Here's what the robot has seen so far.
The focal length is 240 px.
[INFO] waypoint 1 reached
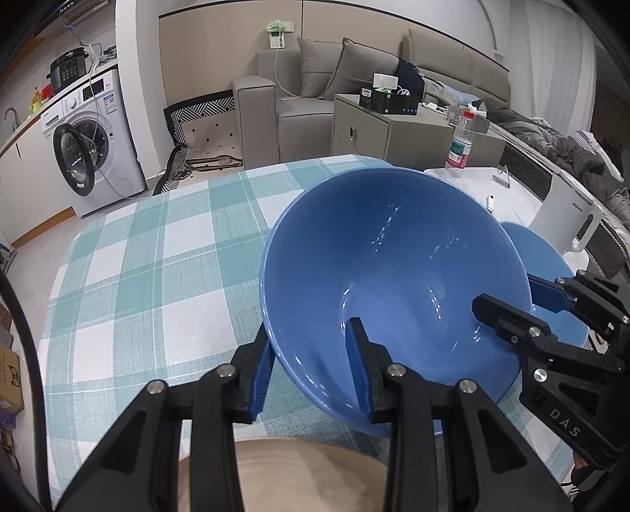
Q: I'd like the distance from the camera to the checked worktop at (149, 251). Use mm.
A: Depth: 283mm.
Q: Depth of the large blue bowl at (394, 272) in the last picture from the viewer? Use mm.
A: Its depth is about 192mm.
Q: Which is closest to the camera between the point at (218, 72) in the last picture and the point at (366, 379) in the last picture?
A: Going with the point at (366, 379) in the last picture.
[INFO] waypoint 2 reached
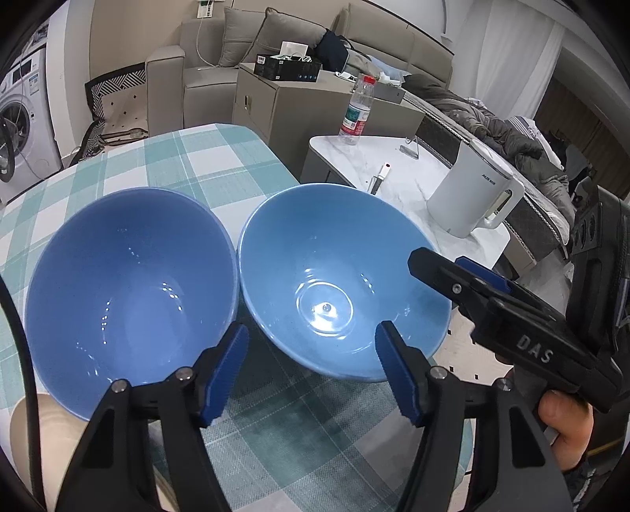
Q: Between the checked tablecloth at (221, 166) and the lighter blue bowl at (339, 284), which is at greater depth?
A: the checked tablecloth
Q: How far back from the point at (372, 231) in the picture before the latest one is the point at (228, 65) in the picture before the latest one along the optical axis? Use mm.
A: That's about 1043mm.
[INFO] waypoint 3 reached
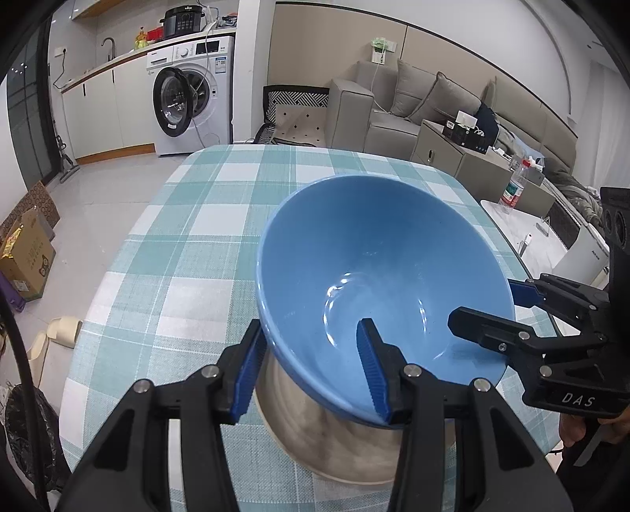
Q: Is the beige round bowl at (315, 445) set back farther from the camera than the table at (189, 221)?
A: No.
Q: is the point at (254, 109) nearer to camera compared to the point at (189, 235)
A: No.
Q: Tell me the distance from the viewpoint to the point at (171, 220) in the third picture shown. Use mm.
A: The camera is 313mm from the point at (171, 220) in the third picture shown.
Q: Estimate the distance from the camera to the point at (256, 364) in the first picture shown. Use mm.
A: Depth: 83mm.
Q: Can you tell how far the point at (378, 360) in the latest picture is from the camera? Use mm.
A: Close to 85mm.
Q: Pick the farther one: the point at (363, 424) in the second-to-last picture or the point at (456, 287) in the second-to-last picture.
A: Looks like the point at (363, 424) in the second-to-last picture.
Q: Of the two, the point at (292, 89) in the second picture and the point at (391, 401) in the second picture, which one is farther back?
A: The point at (292, 89) in the second picture, it's more distant.
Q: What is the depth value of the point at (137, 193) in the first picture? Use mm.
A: That's 1180mm.
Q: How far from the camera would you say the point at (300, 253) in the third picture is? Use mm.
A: About 156mm from the camera.
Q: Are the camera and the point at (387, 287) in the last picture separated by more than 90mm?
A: Yes.
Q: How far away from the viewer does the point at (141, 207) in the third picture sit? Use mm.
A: It's 1037mm away.
